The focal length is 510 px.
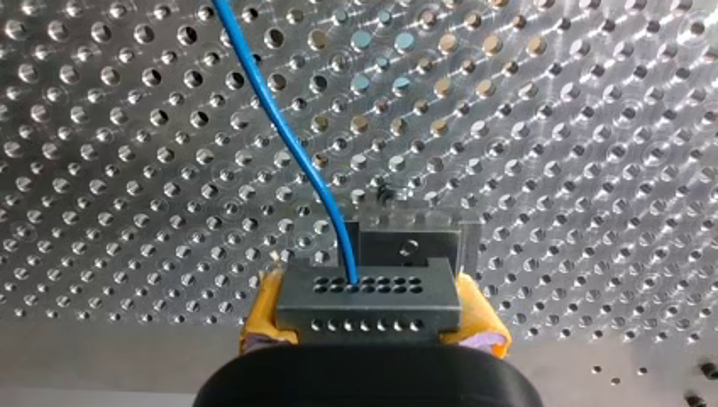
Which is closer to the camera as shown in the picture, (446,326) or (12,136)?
(446,326)

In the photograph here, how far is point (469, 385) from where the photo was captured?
0.250ft

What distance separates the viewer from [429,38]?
23.6 cm

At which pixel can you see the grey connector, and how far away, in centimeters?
[368,297], 11.4 centimeters

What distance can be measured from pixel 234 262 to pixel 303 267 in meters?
0.186

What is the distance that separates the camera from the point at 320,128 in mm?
261

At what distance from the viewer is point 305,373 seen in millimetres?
78

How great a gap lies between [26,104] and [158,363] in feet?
0.594

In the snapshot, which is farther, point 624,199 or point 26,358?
point 26,358

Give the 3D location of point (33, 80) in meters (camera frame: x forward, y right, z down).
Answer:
(0.251, -0.161, -0.067)

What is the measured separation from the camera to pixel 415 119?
0.837 ft

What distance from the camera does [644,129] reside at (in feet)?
0.843

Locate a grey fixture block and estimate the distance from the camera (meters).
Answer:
(414, 238), 0.145 meters

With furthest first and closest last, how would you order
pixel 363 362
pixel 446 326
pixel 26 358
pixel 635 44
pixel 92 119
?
pixel 26 358 → pixel 92 119 → pixel 635 44 → pixel 446 326 → pixel 363 362

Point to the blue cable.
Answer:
[285,131]

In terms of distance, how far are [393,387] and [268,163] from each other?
0.207 metres

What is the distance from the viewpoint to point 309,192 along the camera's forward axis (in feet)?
0.908

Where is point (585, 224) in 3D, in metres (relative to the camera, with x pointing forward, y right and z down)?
(0.282, 0.124, 0.004)

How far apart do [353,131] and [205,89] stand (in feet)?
0.246

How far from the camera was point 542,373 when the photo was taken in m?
0.339
